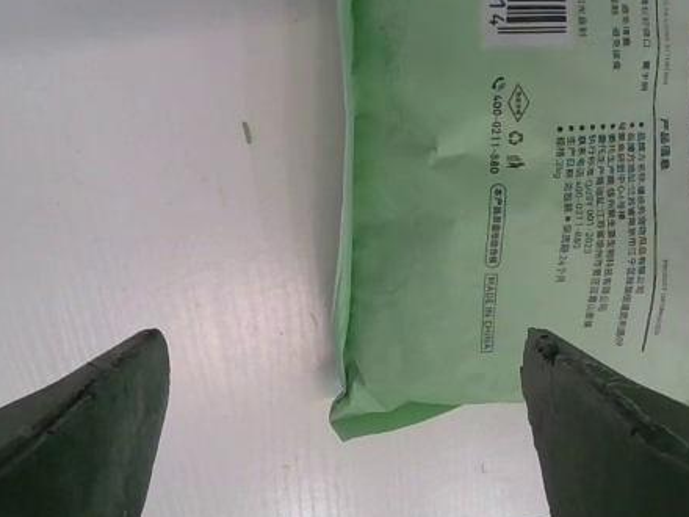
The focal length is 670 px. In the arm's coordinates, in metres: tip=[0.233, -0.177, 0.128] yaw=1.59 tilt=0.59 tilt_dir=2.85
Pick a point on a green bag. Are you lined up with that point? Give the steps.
Green bag: pixel (681, 104)
Spot straight below the gripper: (284, 211)
Error right in the image ≈ 0.137 m
Error up in the image ≈ 0.041 m
Image right, in the arm's axes = (cos(yaw), sin(yaw)) = (cos(1.59), sin(1.59)) = (-0.019, 1.000)
Image up, in the arm's axes = (-sin(yaw), cos(yaw)) = (-1.000, -0.019)
Move = error right × image right + error up × image up = 0.137 × (-0.019, 1.000) + 0.041 × (-1.000, -0.019) = (-0.044, 0.136) m
Goal = tip + move = (0.233, -0.177) + (-0.044, 0.136) = (0.189, -0.041) m
Distance to move = √((-0.044)² + 0.136²) = 0.143 m
Lined up (within 0.02 m)? 0.143 ≥ 0.02, so no
